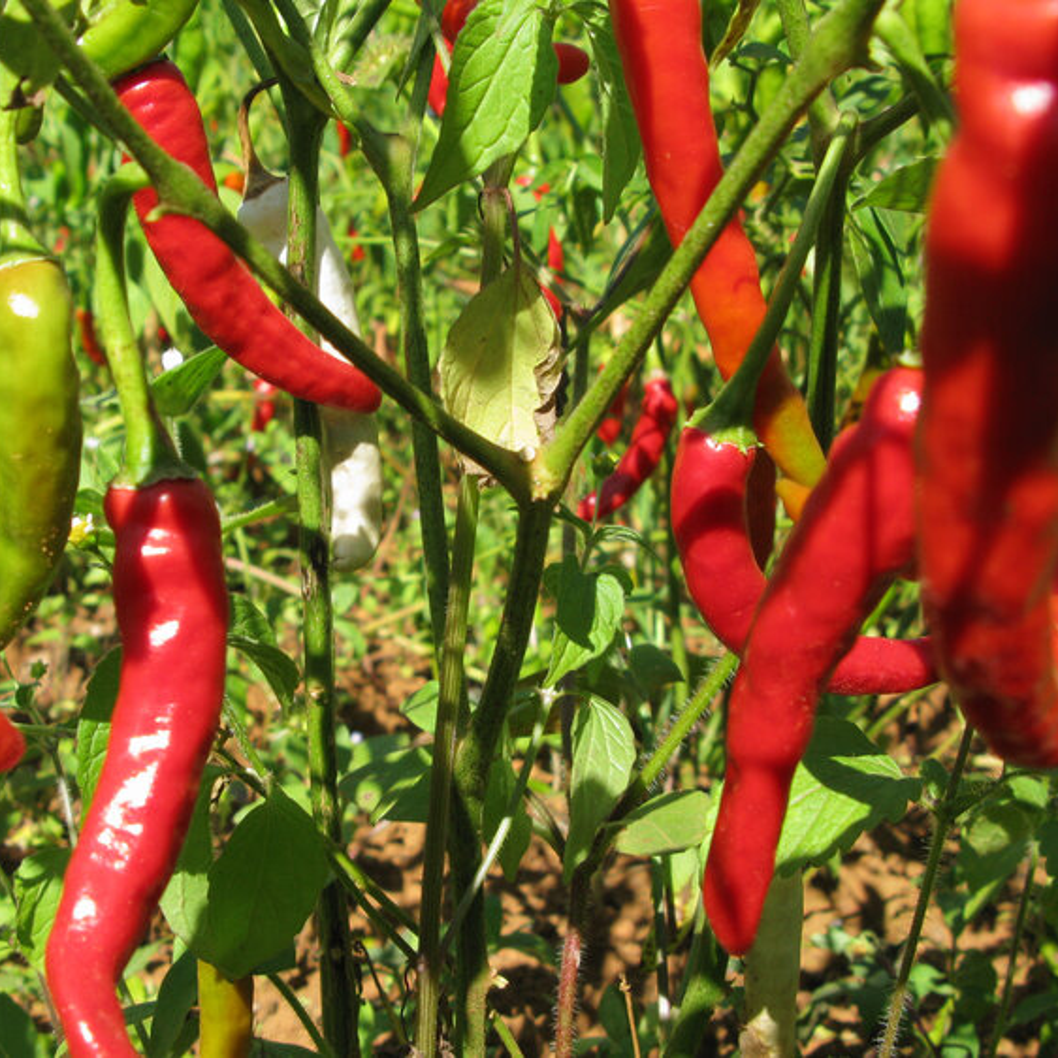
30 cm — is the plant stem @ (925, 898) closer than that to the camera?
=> No.
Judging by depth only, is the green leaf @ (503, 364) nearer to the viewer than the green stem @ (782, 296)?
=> No.
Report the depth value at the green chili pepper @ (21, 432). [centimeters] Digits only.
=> 28.2
